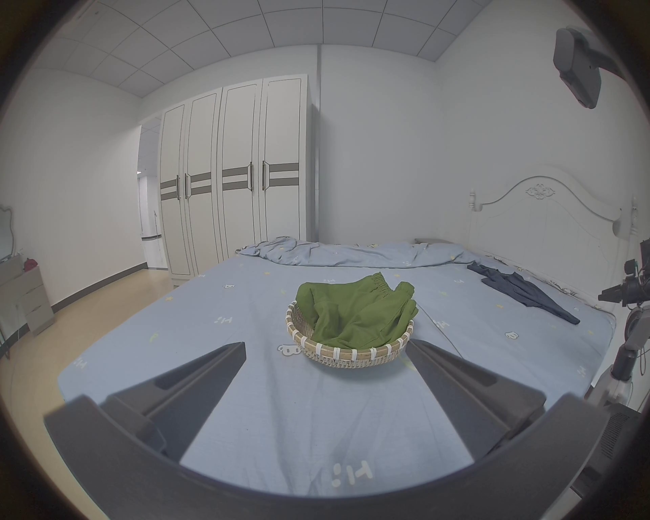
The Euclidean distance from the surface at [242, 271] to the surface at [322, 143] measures 1.61 m.
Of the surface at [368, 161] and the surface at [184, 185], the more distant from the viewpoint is the surface at [368, 161].
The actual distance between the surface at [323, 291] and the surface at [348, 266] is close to 0.48 m.
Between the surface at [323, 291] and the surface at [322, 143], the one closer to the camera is the surface at [323, 291].
